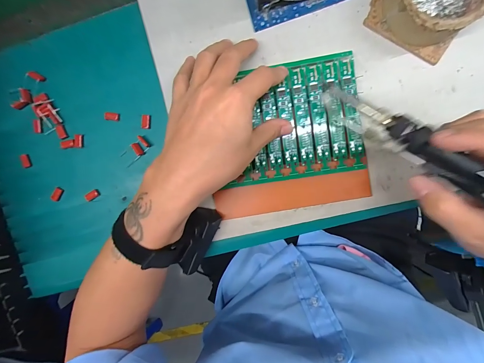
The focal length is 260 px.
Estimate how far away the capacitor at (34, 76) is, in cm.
31.0
